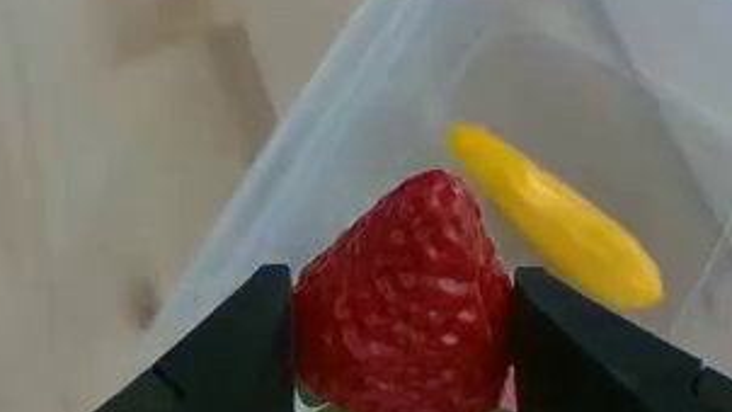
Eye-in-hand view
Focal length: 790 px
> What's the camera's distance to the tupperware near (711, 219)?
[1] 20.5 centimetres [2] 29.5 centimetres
1
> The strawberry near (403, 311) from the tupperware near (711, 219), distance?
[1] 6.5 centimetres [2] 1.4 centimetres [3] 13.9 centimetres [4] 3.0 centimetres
3
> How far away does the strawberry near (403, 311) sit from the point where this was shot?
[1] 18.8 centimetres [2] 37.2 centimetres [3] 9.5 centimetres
3
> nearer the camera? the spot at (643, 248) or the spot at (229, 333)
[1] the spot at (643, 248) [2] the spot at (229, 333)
2
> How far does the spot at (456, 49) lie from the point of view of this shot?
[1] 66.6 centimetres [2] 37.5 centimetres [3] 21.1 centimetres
3
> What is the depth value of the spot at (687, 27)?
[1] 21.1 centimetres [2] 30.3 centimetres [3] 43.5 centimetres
1
